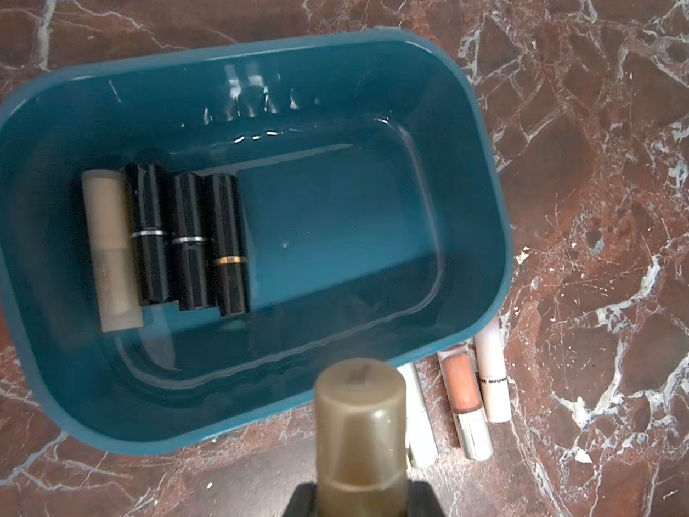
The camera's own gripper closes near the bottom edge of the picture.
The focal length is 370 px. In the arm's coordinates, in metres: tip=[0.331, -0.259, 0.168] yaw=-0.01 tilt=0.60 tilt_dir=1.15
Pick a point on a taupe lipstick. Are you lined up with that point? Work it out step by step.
Taupe lipstick: pixel (360, 422)
Going straight down, the gripper lands at: (363, 501)
Gap right in the image ≈ -0.008 m
Gap up in the image ≈ 0.025 m
Image right, in the arm's axes = (cos(yaw), sin(yaw)) = (cos(-0.01), sin(-0.01)) = (1.000, -0.010)
Image up, in the arm's axes = (-sin(yaw), cos(yaw)) = (0.010, 1.000)
Move = gap right × image right + gap up × image up = -0.008 × (1.000, -0.010) + 0.025 × (0.010, 1.000) = (-0.008, 0.025) m
Goal = tip + move = (0.331, -0.259) + (-0.008, 0.025) = (0.323, -0.234) m
Length of the move = √((-0.008)² + 0.025²) = 0.026 m
Lined up (within 0.02 m)? 0.026 ≥ 0.02, so no
